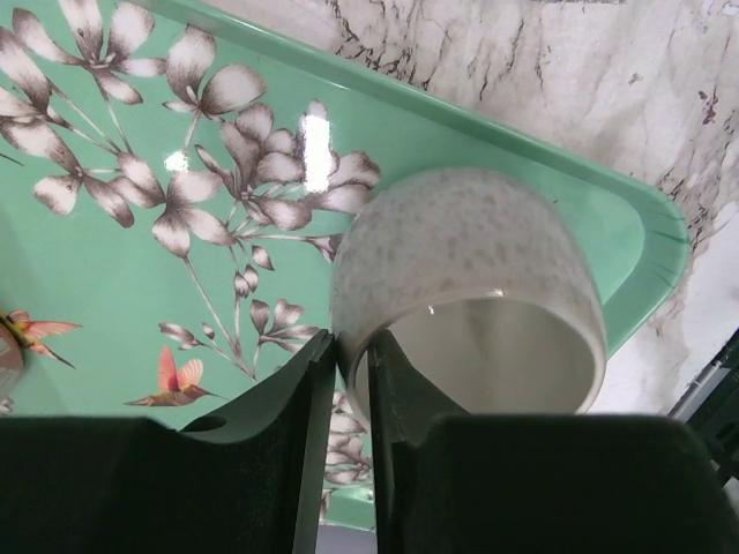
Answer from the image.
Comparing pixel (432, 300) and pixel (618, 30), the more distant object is pixel (618, 30).
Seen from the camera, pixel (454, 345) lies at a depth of 0.194 metres.
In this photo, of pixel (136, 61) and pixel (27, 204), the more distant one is pixel (27, 204).
